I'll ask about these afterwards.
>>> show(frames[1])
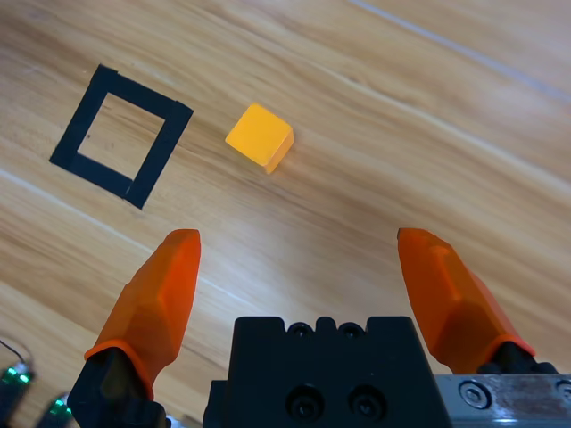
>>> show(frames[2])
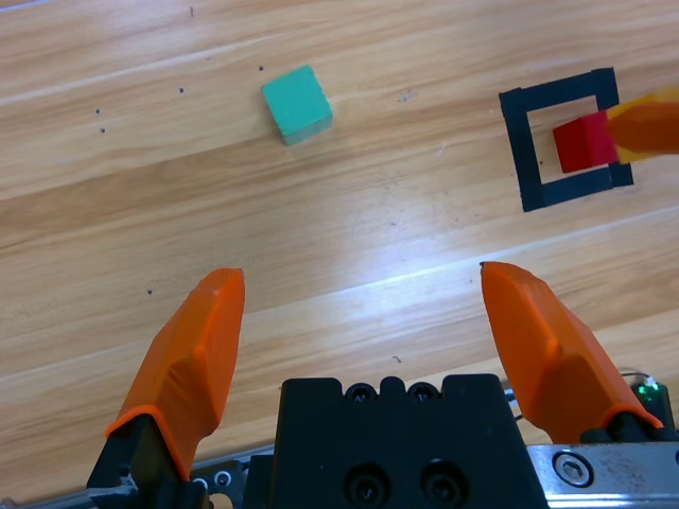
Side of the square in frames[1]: left.
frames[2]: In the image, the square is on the right.
